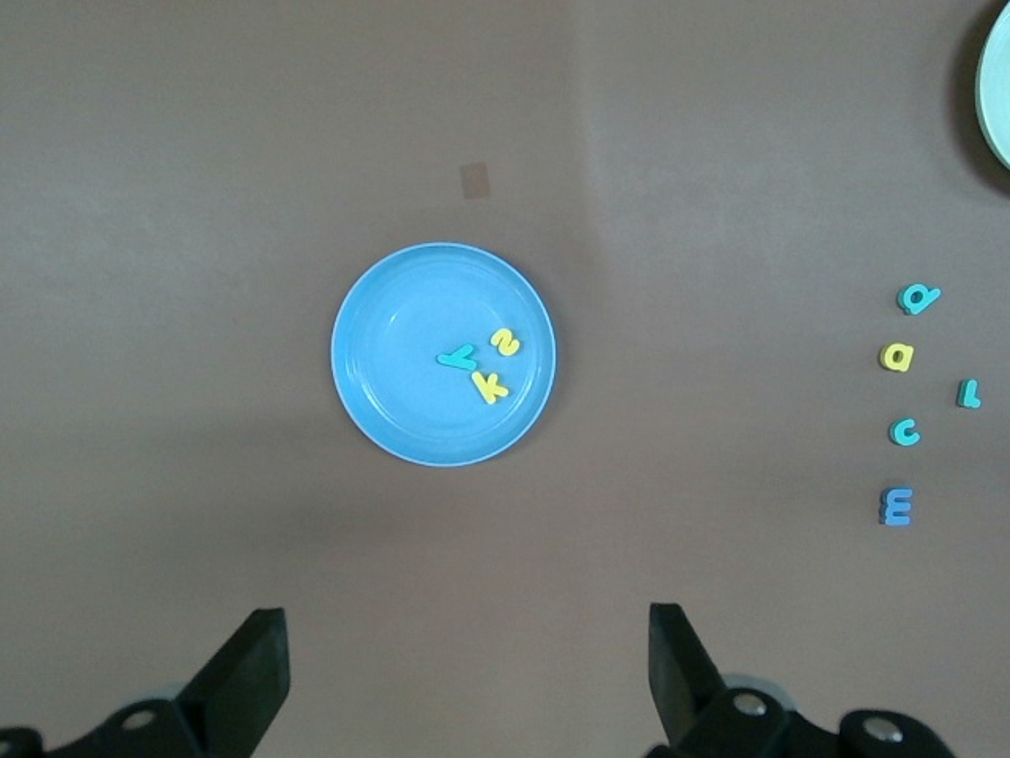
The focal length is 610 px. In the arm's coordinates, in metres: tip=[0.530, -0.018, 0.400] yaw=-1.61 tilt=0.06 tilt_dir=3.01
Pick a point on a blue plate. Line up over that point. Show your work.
Blue plate: at (436, 299)
Going straight down, the gripper lands at: (501, 389)
Gap right in the picture ≈ -0.057 m
Gap up in the picture ≈ 0.083 m
Picture right, in the arm's axes = (cos(yaw), sin(yaw)) = (cos(-1.61), sin(-1.61)) = (-0.039, -0.999)
Picture up, in the arm's axes = (-sin(yaw), cos(yaw)) = (0.999, -0.039)
Move = gap right × picture right + gap up × picture up = -0.057 × (-0.039, -0.999) + 0.083 × (0.999, -0.039) = (0.085, 0.054) m
Target = tip + move = (0.530, -0.018) + (0.085, 0.054) = (0.615, 0.036) m
Length of the move = √(0.085² + 0.054²) = 0.101 m
Lined up before moving (within 0.02 m)? 0.101 ≥ 0.02, so no
